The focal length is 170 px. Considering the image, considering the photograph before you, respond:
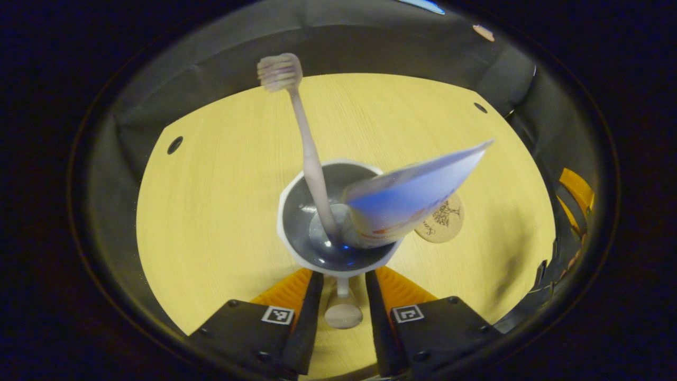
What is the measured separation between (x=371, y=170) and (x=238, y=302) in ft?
0.520

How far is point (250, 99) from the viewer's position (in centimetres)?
34.3

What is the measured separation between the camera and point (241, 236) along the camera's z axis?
219 mm

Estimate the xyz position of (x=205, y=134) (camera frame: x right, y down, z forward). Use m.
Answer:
(-0.333, -0.163, 0.296)

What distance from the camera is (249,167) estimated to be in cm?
26.3

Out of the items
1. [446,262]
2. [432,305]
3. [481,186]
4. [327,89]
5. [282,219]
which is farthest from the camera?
[327,89]

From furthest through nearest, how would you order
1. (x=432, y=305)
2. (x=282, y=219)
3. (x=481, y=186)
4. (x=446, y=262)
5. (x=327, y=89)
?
(x=327, y=89) > (x=481, y=186) > (x=446, y=262) > (x=282, y=219) > (x=432, y=305)

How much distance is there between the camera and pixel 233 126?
0.302m

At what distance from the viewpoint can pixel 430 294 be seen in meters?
0.079

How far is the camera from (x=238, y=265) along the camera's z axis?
20.0cm

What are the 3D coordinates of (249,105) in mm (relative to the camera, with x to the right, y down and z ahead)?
(-229, -252, 331)

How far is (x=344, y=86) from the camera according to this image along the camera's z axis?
1.177ft

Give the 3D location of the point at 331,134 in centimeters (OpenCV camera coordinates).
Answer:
(-1.3, -12.0, 29.2)

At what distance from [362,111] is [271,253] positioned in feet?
1.145

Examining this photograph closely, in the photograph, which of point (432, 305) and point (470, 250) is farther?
point (470, 250)

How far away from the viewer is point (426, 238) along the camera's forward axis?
0.228 meters

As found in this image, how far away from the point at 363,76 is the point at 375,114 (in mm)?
212

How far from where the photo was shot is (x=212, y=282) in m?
0.181

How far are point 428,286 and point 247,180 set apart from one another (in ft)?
1.179

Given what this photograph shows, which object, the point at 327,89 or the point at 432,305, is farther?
the point at 327,89

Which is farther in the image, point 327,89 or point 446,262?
point 327,89

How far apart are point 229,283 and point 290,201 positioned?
208 mm

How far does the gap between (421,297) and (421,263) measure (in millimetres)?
164
